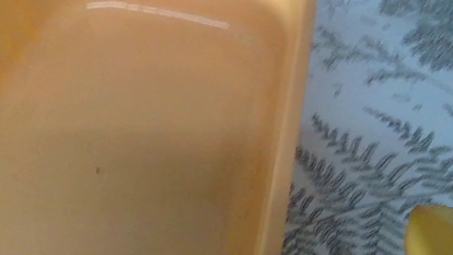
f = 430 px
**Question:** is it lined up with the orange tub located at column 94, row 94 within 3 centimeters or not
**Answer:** No

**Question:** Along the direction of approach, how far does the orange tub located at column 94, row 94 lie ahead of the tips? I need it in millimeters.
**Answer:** 133 millimeters

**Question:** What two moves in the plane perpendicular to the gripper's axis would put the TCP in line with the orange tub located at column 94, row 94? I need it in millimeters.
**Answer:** 51 millimeters left and 39 millimeters down

